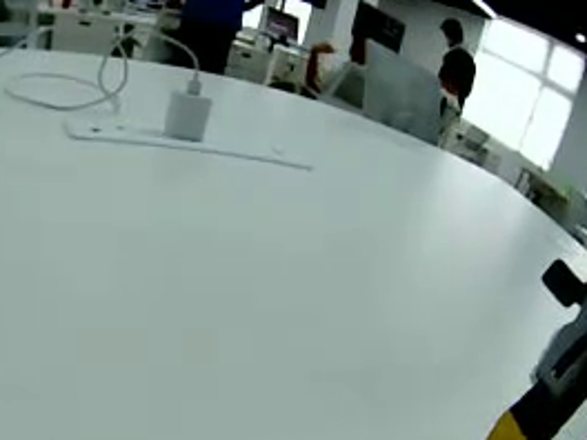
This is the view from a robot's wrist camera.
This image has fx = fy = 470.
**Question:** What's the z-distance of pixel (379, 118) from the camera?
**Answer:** approximately 165.9 cm

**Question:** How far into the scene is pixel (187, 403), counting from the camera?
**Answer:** approximately 18.8 cm

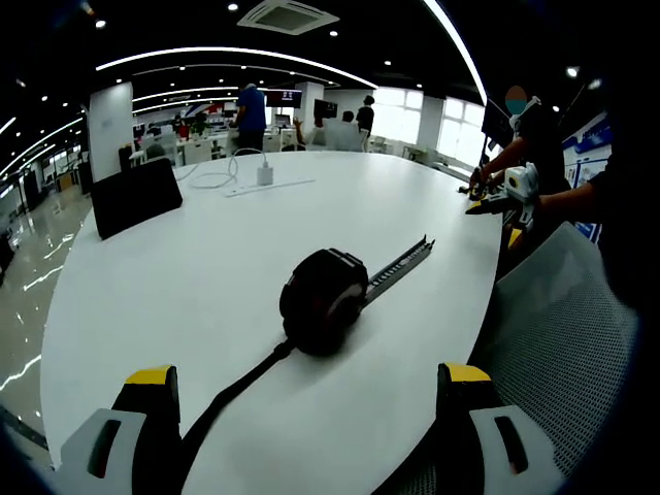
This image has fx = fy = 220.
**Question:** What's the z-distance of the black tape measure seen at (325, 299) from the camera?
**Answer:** approximately 16.5 cm

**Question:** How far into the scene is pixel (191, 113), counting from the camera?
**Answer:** approximately 447.5 cm

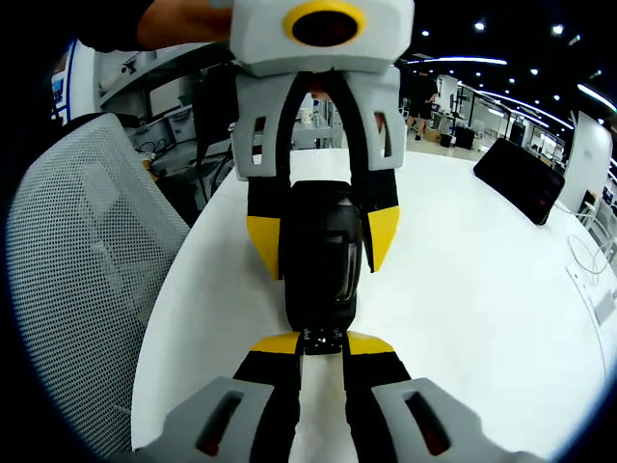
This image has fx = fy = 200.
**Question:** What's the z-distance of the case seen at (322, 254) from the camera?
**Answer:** approximately 10.0 cm

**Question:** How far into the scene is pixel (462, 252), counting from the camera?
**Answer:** approximately 18.7 cm

